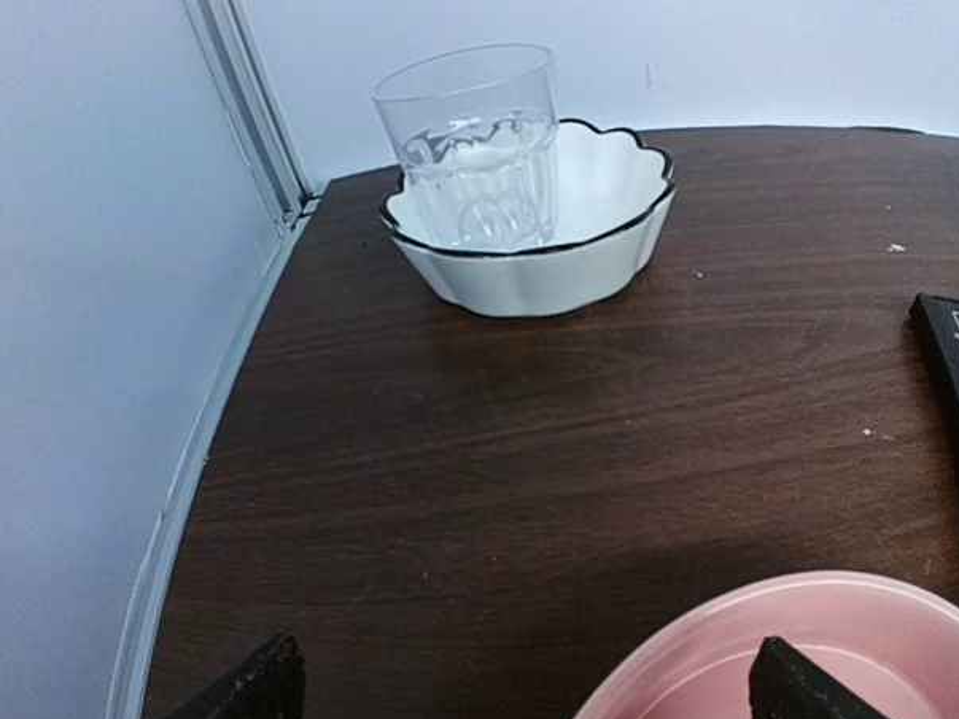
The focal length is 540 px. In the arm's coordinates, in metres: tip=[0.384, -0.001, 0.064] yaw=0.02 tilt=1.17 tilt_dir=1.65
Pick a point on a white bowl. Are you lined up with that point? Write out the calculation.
White bowl: at (616, 186)
Spot straight below the gripper: (554, 714)
Offset right in the picture ≈ 0.043 m
Offset up in the picture ≈ 0.243 m
Picture right, in the arm's axes = (cos(yaw), sin(yaw)) = (cos(0.02), sin(0.02)) = (1.000, 0.020)
Picture up, in the arm's axes = (-sin(yaw), cos(yaw)) = (-0.020, 1.000)
Move = offset right × picture right + offset up × picture up = 0.043 × (1.000, 0.020) + 0.243 × (-0.020, 1.000) = (0.038, 0.244) m
Target = tip + move = (0.384, -0.001) + (0.038, 0.244) = (0.422, 0.243) m
Distance to move = √(0.038² + 0.244²) = 0.247 m
Lined up (within 0.02 m)? 0.247 ≥ 0.02, so no
